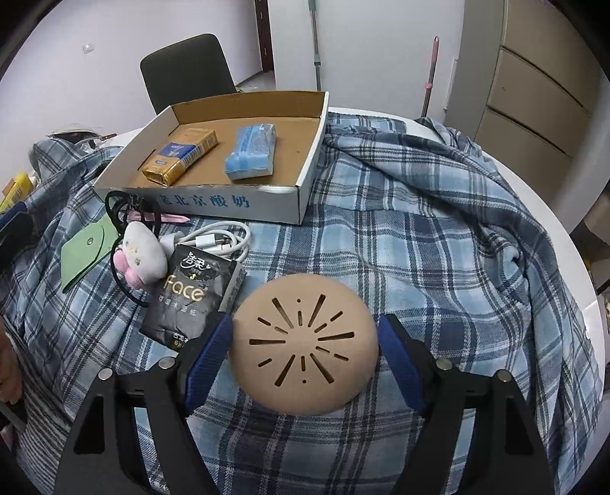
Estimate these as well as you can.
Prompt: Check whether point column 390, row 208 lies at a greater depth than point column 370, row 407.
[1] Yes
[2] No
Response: [1]

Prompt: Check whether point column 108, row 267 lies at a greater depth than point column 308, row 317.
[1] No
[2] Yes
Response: [2]

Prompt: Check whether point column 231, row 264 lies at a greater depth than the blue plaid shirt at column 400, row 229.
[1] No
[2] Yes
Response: [1]

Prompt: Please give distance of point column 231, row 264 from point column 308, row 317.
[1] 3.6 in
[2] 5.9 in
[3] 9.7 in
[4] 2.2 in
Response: [4]

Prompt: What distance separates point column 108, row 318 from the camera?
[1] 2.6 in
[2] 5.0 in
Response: [2]

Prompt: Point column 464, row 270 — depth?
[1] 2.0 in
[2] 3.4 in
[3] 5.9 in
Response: [3]

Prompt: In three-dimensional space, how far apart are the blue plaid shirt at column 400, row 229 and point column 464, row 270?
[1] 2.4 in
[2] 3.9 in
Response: [1]

